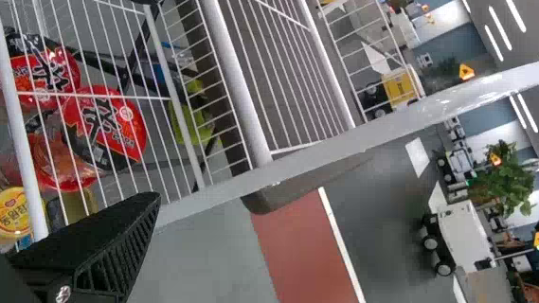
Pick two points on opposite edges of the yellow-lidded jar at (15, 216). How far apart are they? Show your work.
Actual size ≈ 7.9 cm
Endpoints: (15, 187), (15, 241)
Size in pixels = 241 − 187 = 54 px
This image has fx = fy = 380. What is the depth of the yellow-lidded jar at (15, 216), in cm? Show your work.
Distance from the camera = focal length × actual size ÷ size in pixels = 380 × 7.9 ÷ 54 = 55.6 cm
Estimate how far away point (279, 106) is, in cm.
34.6
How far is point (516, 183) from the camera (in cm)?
772.5
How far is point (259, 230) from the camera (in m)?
1.861
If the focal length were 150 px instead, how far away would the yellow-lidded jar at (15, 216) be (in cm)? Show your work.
Distance from the camera = focal length × actual size ÷ size in pixels = 150 × 7.9 ÷ 54 = 21.9 cm
